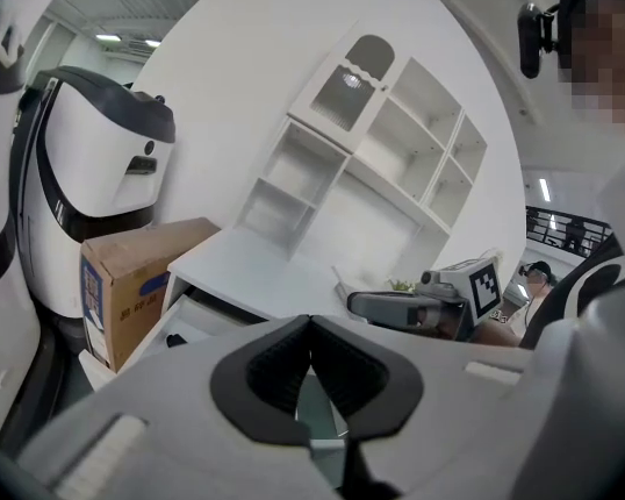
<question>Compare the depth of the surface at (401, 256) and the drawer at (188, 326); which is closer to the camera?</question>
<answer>the drawer at (188, 326)</answer>
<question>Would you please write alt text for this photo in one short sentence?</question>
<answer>A wide-angle view past a black-tipped gripper shows white furniture in a bright room.</answer>
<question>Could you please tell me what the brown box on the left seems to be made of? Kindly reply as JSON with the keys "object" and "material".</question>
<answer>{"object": "brown box", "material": "cardboard"}</answer>
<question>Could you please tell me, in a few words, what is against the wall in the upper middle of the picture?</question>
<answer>A white shelving unit.</answer>
